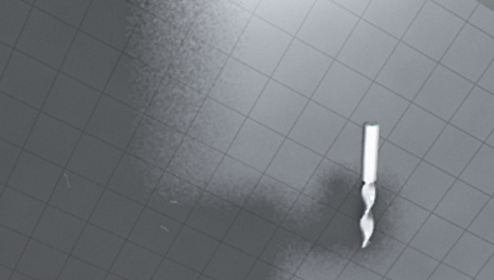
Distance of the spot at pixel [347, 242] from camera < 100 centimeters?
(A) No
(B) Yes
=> B
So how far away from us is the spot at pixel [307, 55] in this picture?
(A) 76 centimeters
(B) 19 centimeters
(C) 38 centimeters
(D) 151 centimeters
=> C
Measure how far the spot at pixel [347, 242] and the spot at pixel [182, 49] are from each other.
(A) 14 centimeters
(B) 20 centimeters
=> A
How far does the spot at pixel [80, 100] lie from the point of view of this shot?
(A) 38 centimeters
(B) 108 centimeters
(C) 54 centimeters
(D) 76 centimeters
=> A
